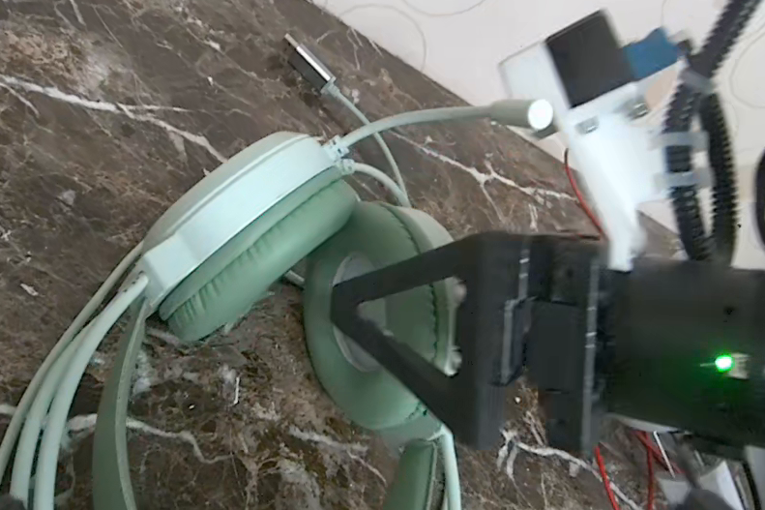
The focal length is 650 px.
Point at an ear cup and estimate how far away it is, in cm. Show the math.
Pixel: (290, 229)
Edge pixels: (173, 332), (344, 182)
Size in the image = sqrt((344 - 173)^2 + (332 - 182)^2) = 227 px
Actual size: about 9.9 cm
Distance from the camera = focal length * actual size / size in the image = 650 * 9.9 / 227 = 28.3 cm
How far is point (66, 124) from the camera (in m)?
0.336
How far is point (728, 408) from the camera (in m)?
0.212
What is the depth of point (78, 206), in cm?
31.5
